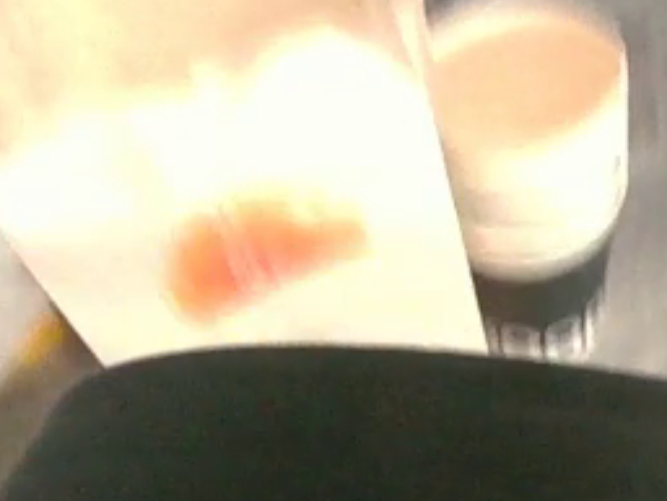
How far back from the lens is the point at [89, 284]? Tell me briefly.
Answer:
About 11.1 inches.
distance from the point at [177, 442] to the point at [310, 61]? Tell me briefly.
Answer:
Roughly 7.7 inches in a straight line.
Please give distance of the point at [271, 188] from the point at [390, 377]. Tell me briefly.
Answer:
Looks like 8.2 inches.
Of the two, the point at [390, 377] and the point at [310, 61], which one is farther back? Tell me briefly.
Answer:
The point at [310, 61] is farther.
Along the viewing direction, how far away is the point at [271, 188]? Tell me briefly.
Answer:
That's 10.6 inches.
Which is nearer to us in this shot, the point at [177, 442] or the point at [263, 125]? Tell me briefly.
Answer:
The closer one is the point at [177, 442].
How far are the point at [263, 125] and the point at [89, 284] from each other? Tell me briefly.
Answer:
It's about 2.6 inches.
